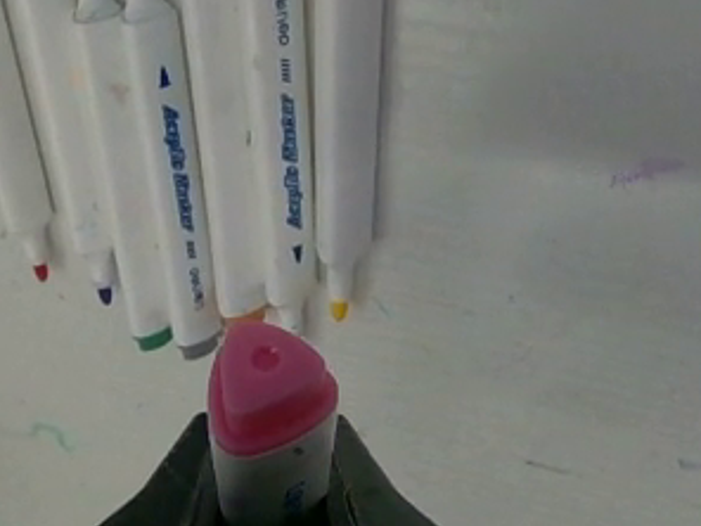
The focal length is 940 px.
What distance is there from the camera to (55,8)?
19.7 cm

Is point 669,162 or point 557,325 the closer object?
point 669,162

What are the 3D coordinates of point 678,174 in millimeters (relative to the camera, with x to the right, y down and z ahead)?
(59, -16, 173)

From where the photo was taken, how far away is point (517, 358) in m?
0.212

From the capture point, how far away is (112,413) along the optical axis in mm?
287

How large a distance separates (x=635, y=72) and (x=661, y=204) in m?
0.027

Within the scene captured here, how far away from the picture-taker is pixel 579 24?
16.4 cm

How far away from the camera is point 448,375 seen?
22.2 cm

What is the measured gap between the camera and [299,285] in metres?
0.215

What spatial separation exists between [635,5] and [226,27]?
0.077 m

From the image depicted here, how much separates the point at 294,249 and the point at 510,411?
2.48 inches

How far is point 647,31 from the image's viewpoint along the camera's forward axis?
16.1 centimetres

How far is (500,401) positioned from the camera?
0.220 metres

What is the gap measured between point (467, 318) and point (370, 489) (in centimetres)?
10.4

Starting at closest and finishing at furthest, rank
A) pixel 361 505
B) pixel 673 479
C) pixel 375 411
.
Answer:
pixel 361 505 < pixel 673 479 < pixel 375 411

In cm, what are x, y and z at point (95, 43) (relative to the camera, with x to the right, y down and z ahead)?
(-5.5, -4.7, 19.6)

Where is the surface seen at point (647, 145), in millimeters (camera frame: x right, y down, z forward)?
(54, -21, 172)

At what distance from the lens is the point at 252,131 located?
0.193 m

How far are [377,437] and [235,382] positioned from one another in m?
0.147

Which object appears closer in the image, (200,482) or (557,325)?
(200,482)

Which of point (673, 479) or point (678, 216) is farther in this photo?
point (673, 479)

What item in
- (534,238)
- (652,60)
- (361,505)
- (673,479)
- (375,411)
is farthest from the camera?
(375,411)

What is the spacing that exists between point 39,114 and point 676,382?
0.525 ft
